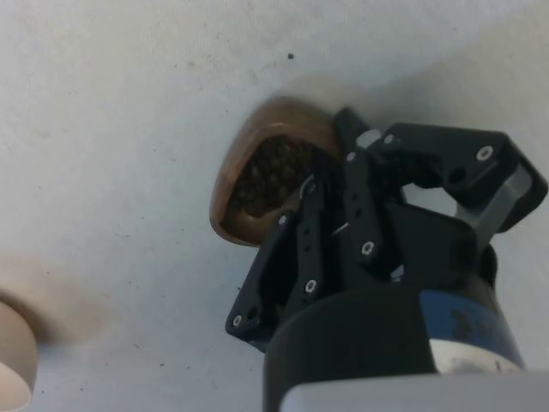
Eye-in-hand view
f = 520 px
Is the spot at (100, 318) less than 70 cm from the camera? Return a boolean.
true
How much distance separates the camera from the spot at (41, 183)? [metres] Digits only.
0.312
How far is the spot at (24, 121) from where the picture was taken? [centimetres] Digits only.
27.9
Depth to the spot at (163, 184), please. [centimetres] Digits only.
30.3
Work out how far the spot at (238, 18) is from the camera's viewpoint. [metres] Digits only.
0.227
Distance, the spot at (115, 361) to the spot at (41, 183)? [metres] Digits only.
0.211
